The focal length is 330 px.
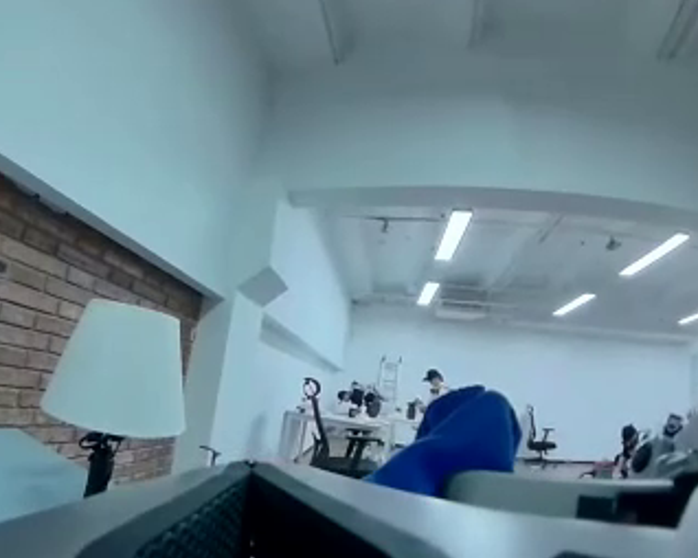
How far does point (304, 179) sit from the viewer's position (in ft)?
6.472

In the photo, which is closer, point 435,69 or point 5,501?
point 5,501

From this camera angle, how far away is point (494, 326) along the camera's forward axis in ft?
22.314

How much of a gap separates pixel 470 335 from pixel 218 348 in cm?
610.7

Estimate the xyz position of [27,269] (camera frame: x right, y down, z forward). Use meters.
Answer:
(-0.894, -0.042, 0.653)

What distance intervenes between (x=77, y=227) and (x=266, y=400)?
2.464 m

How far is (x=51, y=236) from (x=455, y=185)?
192.2cm

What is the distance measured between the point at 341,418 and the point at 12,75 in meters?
3.630

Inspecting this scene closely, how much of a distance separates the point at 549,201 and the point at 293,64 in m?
1.927

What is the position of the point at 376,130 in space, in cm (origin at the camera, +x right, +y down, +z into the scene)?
(19.9, -92.1, 204.8)

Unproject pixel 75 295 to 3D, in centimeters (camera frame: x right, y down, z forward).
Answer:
(-87.9, 4.6, 83.7)

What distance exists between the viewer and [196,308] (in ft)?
5.272

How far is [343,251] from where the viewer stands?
5.181m

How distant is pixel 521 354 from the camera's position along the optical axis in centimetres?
662.4

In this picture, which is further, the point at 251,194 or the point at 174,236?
the point at 251,194

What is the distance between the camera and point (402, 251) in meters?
5.149

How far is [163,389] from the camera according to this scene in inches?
15.14

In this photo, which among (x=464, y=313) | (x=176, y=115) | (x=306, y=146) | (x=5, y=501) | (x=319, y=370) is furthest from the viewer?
(x=464, y=313)

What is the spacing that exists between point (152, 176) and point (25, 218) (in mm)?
492

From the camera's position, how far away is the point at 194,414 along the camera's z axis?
147.3 centimetres

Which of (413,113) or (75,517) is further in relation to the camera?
(413,113)

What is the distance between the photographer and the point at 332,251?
15.931 ft

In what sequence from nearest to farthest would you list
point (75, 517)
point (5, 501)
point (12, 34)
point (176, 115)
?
point (75, 517) → point (5, 501) → point (12, 34) → point (176, 115)
